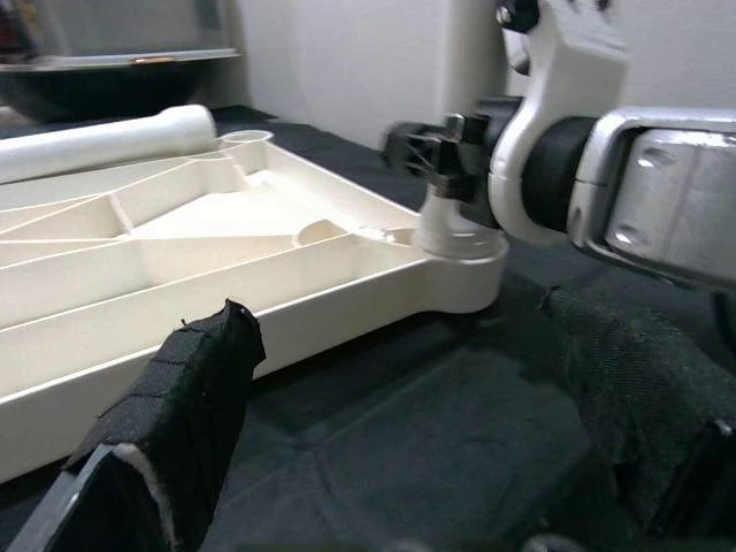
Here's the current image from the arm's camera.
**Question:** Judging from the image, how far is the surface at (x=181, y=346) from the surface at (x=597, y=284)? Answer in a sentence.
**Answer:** A string stretched from the surface at (x=181, y=346) to the surface at (x=597, y=284) would measure 0.298 m.

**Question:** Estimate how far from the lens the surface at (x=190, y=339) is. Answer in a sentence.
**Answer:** Looking through the camera, the surface at (x=190, y=339) is about 0.080 m away.

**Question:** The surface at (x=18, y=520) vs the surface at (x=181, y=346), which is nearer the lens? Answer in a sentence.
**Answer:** Checking the surface at (x=18, y=520) against the surface at (x=181, y=346), the one with less depth is the surface at (x=181, y=346).

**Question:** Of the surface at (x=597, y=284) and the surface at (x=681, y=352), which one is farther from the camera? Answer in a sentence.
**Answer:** Between the surface at (x=681, y=352) and the surface at (x=597, y=284), the greater distance from the camera belongs to the surface at (x=597, y=284).

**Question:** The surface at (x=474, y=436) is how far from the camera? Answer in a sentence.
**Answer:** The range from the camera to the surface at (x=474, y=436) is 0.198 m.

